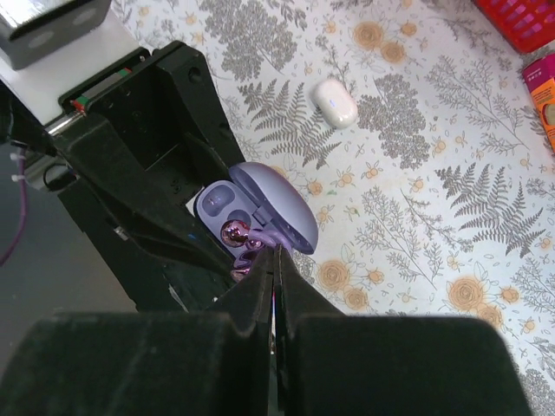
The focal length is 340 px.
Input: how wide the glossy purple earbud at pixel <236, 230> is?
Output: 0.5 inches
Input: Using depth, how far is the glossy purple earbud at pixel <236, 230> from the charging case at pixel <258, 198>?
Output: 0.8 inches
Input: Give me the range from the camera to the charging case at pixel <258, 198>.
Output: Maybe 7.0 inches.
